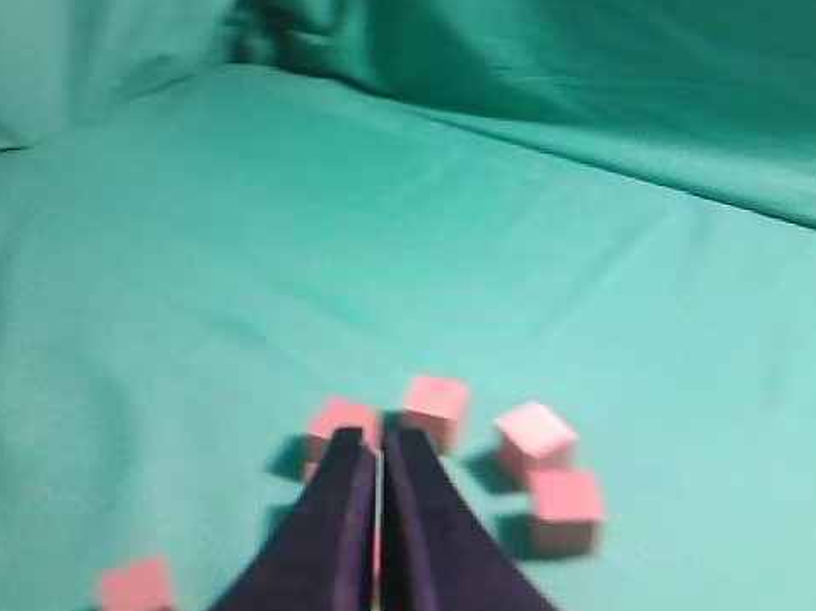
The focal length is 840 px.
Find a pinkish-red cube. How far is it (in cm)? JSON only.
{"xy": [567, 514], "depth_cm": 40.8}
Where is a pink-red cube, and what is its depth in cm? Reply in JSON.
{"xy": [338, 412], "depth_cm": 48.7}
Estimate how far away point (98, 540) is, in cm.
43.6
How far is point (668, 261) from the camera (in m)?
0.61
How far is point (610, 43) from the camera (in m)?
0.69
